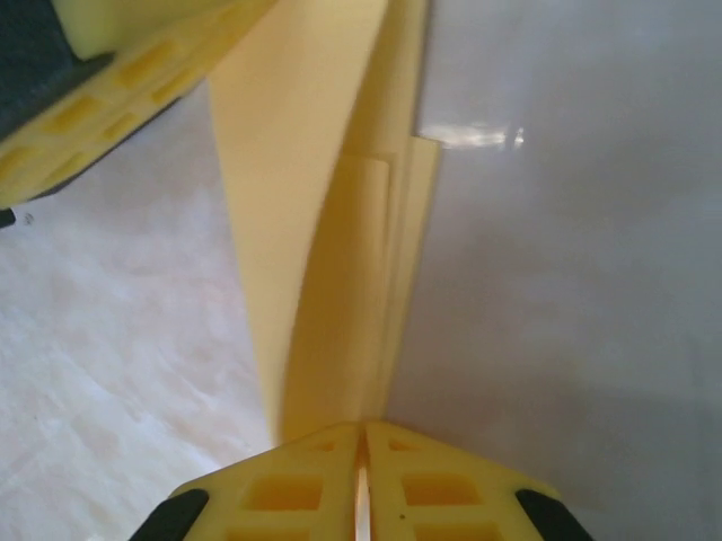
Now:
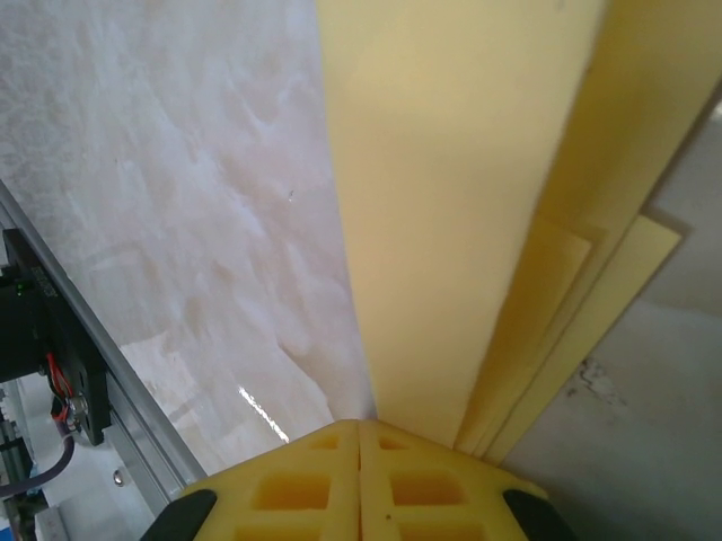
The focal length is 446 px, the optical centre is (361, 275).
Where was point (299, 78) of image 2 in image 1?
[232, 366]
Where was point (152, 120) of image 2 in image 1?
[79, 386]
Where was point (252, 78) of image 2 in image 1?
[185, 362]
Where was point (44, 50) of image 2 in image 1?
out of view
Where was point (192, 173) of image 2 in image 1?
[137, 430]
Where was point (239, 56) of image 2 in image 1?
[169, 346]
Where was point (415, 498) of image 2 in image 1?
on the gripper
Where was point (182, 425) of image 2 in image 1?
out of view
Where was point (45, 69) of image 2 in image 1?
out of view
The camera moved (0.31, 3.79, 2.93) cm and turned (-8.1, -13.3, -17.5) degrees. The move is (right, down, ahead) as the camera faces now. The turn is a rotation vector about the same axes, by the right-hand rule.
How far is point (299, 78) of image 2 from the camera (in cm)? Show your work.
In image 1: (232, 366)
Lens distortion: small
Corrected for the turn = (232, 366) rotated by (8.1, 13.3, 17.5) degrees = (328, 275)
Shift in y = 275 - 78 = 197 px
Pixels from centre = 275 - 275 = 0 px
Depth = (focal length * move down - pixels from centre * move ahead) / shift = (446 * 3.79 - 0 * 2.93) / 197 = (1690.34 - 0) / 197 = 1690.34 / 197 = 8.6 cm
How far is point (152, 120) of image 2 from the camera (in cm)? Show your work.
In image 1: (79, 386)
Lens distortion: small
Corrected for the turn = (79, 386) rotated by (8.1, 13.3, 17.5) degrees = (200, 249)
Shift in y = 249 - 120 = 129 px
Pixels from centre = 249 - 275 = -26 px
Depth = (focal length * move down - pixels from centre * move ahead) / shift = (446 * 3.79 - (-26) * 2.93) / 129 = (1690.34 - (-76.18)) / 129 = 1766.52 / 129 = 13.7 cm
